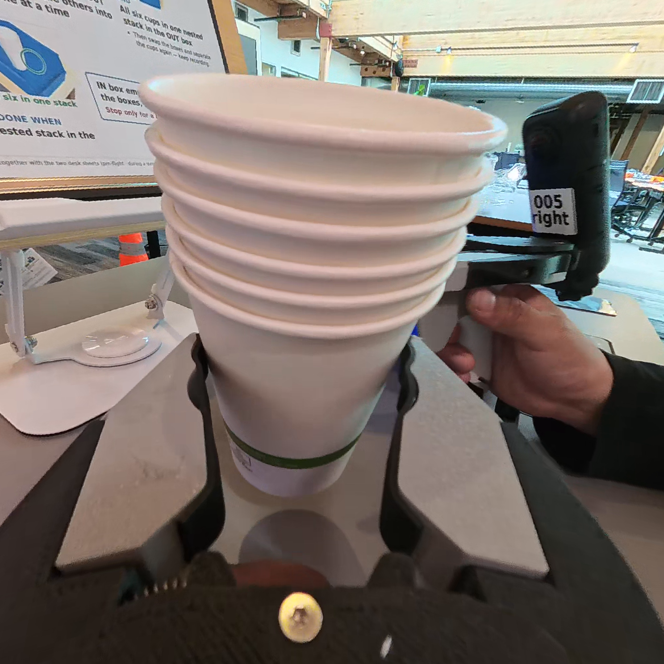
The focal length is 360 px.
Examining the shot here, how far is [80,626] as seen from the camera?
45 millimetres

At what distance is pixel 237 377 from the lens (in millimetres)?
110

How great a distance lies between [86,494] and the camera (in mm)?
64

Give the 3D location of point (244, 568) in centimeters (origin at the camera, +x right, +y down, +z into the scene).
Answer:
(-4.6, 12.4, 17.4)

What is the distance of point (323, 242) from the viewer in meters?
0.08

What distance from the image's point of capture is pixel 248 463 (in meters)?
0.14

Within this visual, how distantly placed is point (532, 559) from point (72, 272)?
10.590ft

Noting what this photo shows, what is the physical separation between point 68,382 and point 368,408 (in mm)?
295

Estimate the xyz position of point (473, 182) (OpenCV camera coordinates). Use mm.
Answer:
(29, -31, 82)

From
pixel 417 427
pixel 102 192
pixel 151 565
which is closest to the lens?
pixel 151 565

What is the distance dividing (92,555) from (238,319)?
0.06 meters

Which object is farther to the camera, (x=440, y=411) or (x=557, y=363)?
(x=557, y=363)

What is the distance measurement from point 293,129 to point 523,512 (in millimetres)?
81

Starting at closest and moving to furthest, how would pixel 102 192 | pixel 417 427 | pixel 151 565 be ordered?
pixel 151 565, pixel 417 427, pixel 102 192

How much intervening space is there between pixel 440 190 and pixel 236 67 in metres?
0.38

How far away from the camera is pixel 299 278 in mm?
81

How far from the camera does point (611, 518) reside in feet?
0.80

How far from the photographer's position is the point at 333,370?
0.337 feet

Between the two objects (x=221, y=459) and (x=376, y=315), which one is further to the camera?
(x=221, y=459)

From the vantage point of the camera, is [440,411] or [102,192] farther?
[102,192]

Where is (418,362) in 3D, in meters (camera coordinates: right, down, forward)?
(0.026, 0.010, 0.113)

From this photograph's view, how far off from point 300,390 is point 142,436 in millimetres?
45

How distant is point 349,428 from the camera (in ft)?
0.43
